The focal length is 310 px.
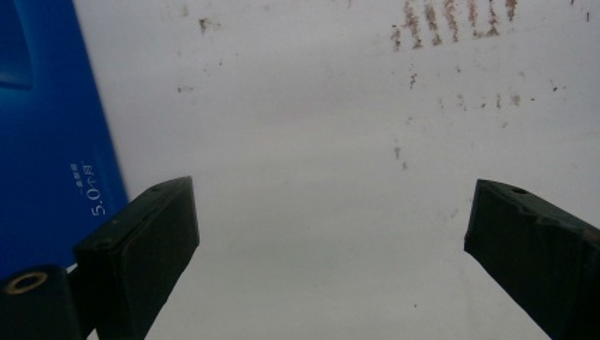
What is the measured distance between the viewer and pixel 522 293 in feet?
0.238

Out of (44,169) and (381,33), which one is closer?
(44,169)

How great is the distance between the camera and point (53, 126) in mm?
160

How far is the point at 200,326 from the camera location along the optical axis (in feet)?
0.744

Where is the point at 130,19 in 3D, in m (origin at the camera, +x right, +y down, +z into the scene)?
(-0.106, -0.095, 0.191)

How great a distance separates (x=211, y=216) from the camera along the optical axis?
0.211 meters

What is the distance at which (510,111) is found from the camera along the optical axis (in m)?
0.186

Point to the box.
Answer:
(48, 142)

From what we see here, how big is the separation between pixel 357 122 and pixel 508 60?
3.77 inches

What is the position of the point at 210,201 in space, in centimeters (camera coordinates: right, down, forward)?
(-6.1, 2.1, 20.9)

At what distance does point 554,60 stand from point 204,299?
0.899 feet

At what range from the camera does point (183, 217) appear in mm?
88

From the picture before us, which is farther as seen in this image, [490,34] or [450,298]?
[450,298]

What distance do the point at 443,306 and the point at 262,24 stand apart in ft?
0.727

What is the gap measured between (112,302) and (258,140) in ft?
0.477

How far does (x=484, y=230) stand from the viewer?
0.277ft

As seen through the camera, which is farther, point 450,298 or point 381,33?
point 450,298

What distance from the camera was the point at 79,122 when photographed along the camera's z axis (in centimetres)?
17.8
